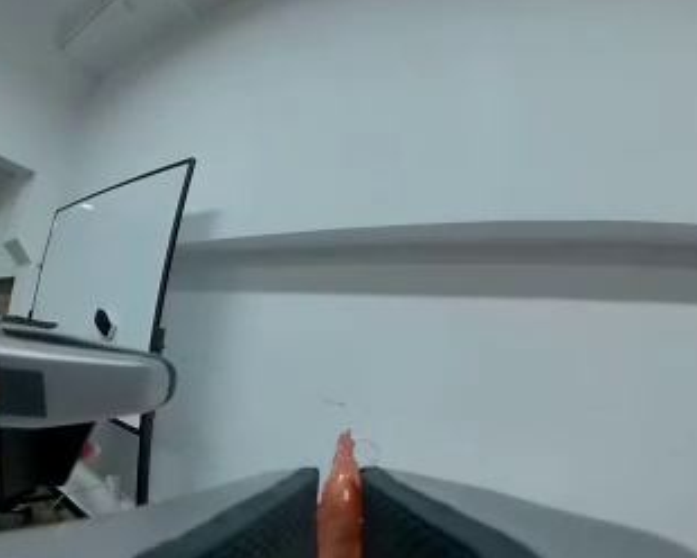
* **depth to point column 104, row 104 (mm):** 2203
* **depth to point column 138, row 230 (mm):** 1088
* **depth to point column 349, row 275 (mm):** 1062
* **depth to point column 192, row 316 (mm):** 1308
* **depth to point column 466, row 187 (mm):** 824
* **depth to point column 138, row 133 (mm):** 1706
